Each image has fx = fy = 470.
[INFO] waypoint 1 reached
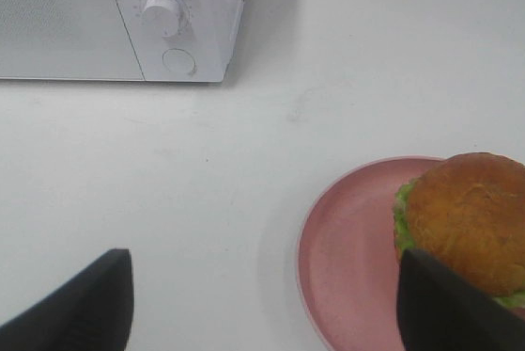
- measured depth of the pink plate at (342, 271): 385mm
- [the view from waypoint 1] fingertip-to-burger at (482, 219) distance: 214mm
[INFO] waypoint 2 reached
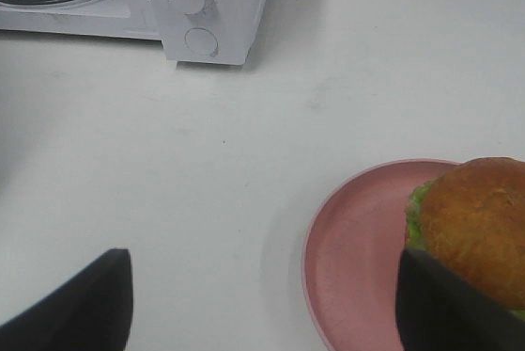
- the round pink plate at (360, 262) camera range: 374mm
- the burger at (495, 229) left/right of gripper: right
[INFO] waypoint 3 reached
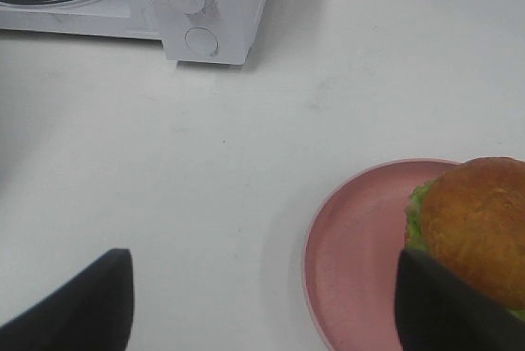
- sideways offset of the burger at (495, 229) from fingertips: right by 131mm
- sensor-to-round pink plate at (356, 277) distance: 366mm
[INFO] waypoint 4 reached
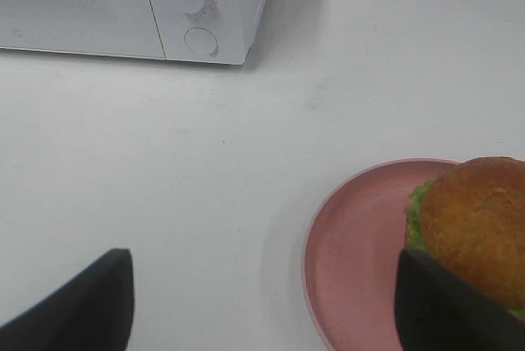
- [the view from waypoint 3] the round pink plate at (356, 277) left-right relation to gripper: right
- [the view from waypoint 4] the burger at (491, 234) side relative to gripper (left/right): right
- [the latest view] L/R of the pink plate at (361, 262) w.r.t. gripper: right
